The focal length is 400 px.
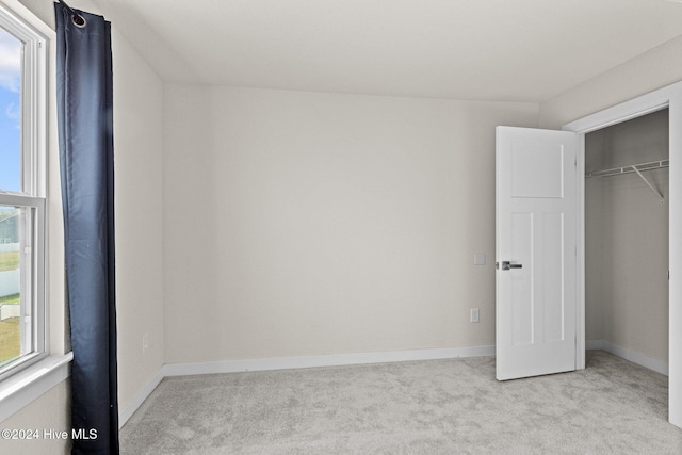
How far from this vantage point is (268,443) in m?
2.31

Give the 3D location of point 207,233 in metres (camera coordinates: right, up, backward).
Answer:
(-1.15, -0.05, -3.43)

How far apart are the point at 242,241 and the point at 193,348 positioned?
1004 millimetres

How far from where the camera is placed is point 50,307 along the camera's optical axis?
6.28 feet

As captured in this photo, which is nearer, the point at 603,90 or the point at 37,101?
the point at 37,101

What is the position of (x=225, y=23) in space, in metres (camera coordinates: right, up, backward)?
(-0.70, 1.22, -2.40)

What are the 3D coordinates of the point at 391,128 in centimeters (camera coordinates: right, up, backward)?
(47, 92, -371)

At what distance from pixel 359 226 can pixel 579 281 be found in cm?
197

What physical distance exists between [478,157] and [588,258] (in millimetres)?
1618

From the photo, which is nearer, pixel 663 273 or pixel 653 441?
pixel 653 441

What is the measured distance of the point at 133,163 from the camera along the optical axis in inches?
107

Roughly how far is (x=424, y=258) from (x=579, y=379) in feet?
5.18

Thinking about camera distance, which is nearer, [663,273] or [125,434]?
[125,434]

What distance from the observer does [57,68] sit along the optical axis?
184 cm

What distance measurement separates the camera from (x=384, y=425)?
98.7 inches

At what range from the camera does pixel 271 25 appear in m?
2.41

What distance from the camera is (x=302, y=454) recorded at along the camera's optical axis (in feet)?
7.25

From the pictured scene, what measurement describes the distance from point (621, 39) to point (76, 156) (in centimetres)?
330

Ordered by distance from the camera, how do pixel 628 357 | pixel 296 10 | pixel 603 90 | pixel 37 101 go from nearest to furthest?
pixel 37 101 < pixel 296 10 < pixel 603 90 < pixel 628 357

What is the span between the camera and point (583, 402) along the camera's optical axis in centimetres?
284

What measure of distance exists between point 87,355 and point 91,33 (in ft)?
5.10

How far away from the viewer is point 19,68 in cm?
179

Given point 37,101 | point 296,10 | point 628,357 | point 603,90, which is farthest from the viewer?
point 628,357
